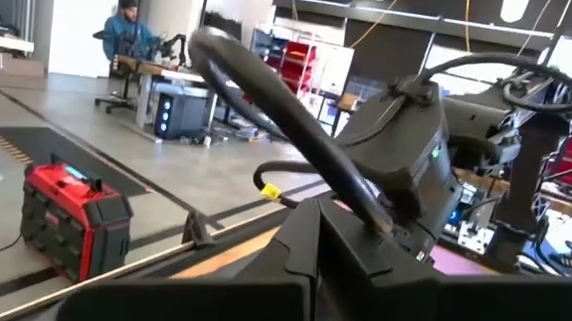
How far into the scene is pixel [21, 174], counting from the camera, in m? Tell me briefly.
Depth: 2.1 m.
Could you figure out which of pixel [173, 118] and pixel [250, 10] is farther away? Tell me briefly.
Pixel [250, 10] is the more distant one.
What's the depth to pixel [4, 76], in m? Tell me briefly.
I'd say 4.4 m.
